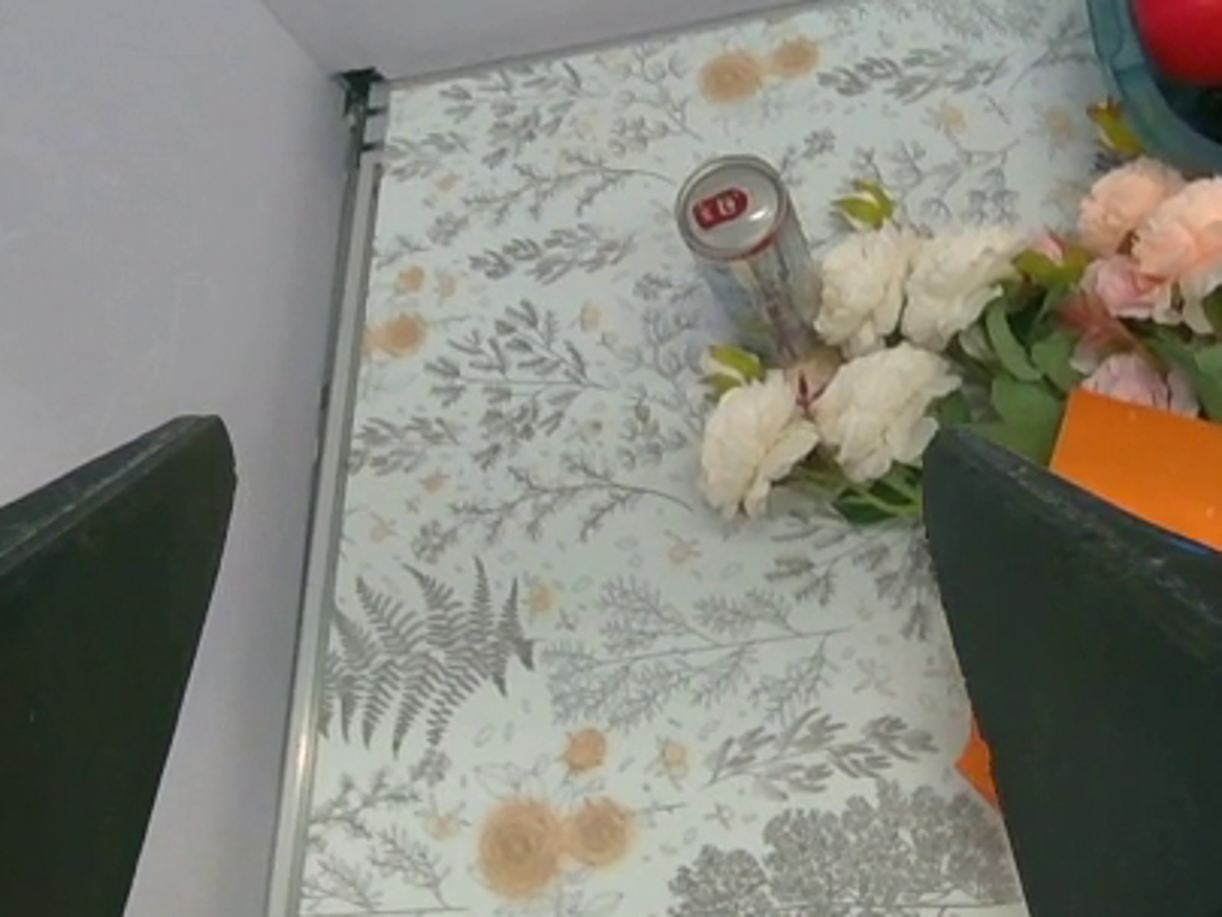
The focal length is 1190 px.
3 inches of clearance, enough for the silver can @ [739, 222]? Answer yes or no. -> Yes
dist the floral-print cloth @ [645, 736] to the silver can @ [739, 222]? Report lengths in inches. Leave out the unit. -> 10.1
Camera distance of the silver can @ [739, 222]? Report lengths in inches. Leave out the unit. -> 21.0
